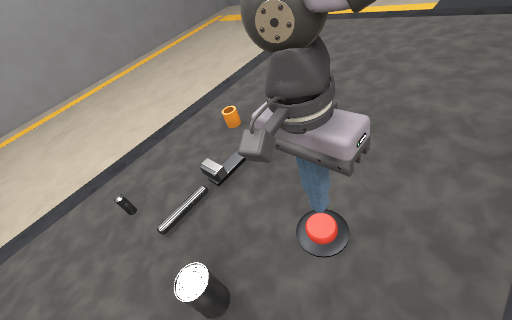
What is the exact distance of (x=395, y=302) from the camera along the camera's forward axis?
1.132ft

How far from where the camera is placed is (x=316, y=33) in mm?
197

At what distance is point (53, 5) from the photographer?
3.842 meters

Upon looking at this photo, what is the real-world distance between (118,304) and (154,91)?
11.376 feet

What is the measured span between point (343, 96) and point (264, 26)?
585 millimetres

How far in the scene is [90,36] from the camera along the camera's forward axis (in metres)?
4.290

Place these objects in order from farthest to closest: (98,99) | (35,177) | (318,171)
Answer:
(98,99)
(35,177)
(318,171)

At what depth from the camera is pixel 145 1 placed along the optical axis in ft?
15.474

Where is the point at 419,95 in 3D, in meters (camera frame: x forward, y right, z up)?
(0.627, 0.411, 0.162)

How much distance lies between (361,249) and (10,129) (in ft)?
17.773

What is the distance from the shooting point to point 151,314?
426mm

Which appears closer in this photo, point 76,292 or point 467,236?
point 467,236

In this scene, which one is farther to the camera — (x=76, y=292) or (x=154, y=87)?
(x=154, y=87)

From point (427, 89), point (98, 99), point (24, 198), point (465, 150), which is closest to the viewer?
point (465, 150)

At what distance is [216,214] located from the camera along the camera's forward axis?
539 millimetres

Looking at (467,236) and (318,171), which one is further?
(467,236)

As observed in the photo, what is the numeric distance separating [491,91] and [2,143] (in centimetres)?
528.0

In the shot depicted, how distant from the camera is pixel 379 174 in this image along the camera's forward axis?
49.7cm

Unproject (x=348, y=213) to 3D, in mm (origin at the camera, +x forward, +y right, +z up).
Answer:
(457, 170, -98)

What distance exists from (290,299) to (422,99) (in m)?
0.559

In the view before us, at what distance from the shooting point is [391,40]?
2.826 ft

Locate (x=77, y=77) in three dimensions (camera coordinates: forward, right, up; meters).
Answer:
(4.343, -3.111, 1.438)

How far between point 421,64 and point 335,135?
2.207 feet
